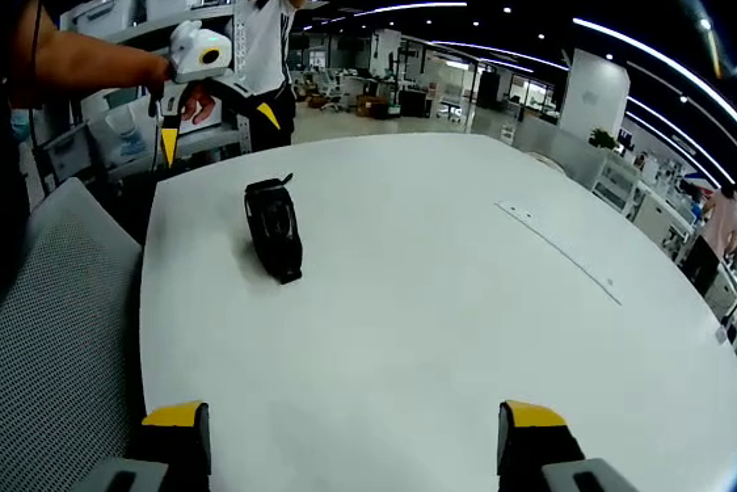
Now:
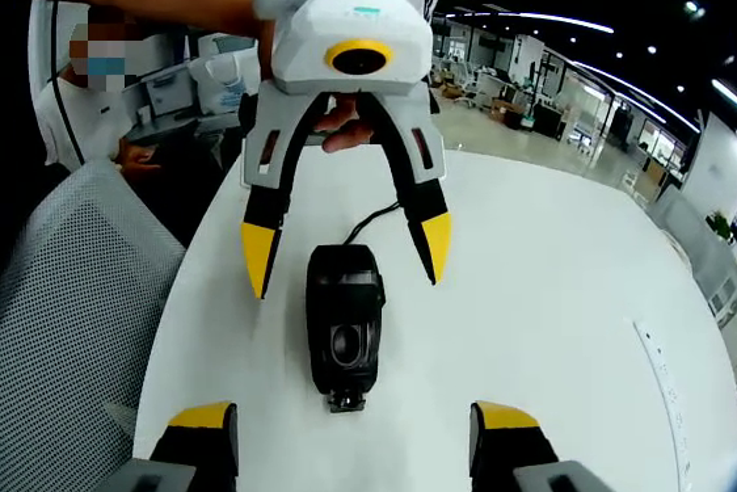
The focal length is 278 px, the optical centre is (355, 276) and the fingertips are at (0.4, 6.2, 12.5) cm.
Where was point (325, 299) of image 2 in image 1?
[261, 201]
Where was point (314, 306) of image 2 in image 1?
[255, 209]
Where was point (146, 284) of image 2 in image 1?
[118, 286]
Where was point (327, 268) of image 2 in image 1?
[256, 186]
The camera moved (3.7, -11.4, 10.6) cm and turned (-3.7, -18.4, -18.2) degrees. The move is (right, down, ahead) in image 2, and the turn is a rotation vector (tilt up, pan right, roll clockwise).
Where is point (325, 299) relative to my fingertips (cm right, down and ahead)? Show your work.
Match in image 1: (261, 201)
Lens distortion: too large to triangulate
Depth by eye ≈ 15.5 cm
Right of the camera = (x - centre x) * depth / focal length = (325 - 355) * 15.5 / 278 = -1.7 cm
Down from the camera = (y - centre y) * depth / focal length = (299 - 276) * 15.5 / 278 = 1.3 cm
From the fingertips = (right, down, depth) - fingertips = (-1.7, 1.3, 15.5) - (0.4, 6.2, 12.5) = (-2.1, -4.9, 3.0) cm
Would the fingertips close on that exact spot? no
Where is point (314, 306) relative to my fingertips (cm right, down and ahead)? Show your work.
Match in image 1: (255, 209)
Lens distortion: too large to triangulate
Depth by eye ≈ 16.0 cm
Right of the camera = (x - centre x) * depth / focal length = (314 - 355) * 16.0 / 278 = -2.4 cm
Down from the camera = (y - centre y) * depth / focal length = (306 - 276) * 16.0 / 278 = 1.7 cm
From the fingertips = (right, down, depth) - fingertips = (-2.4, 1.7, 16.0) - (0.4, 6.2, 12.5) = (-2.8, -4.5, 3.5) cm
Would the fingertips close on that exact spot? no
